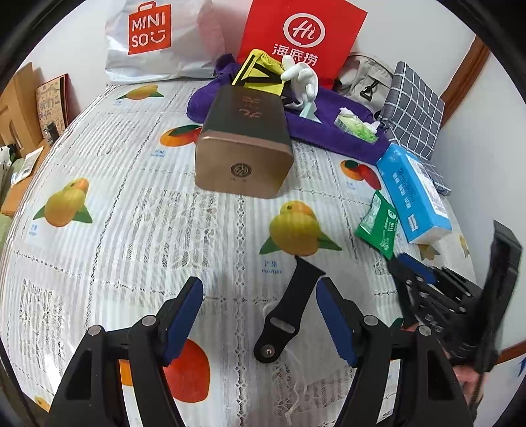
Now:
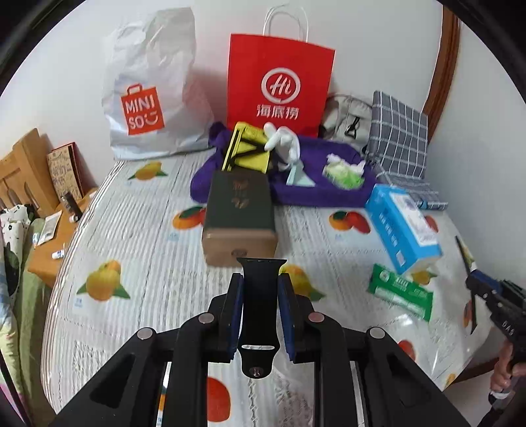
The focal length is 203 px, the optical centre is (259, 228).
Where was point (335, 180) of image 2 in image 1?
[349, 130]
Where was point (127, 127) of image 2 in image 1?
[128, 46]
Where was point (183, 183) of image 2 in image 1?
[179, 104]
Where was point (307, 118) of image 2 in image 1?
[324, 68]
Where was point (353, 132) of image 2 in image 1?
[369, 94]
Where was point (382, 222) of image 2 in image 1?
[396, 181]
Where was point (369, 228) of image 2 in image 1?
[380, 185]
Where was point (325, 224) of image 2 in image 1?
[336, 169]
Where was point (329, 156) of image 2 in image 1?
[343, 109]
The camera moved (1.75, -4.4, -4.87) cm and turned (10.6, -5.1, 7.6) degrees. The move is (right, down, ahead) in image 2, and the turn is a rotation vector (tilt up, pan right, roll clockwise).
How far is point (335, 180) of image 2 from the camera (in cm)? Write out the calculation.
Match in image 1: (349, 130)
Lens distortion: too large to triangulate
Depth ≈ 37.0 cm
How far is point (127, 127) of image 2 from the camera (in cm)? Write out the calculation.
Match in image 1: (128, 46)
Lens distortion: too large to triangulate
Depth ≈ 30.4 cm
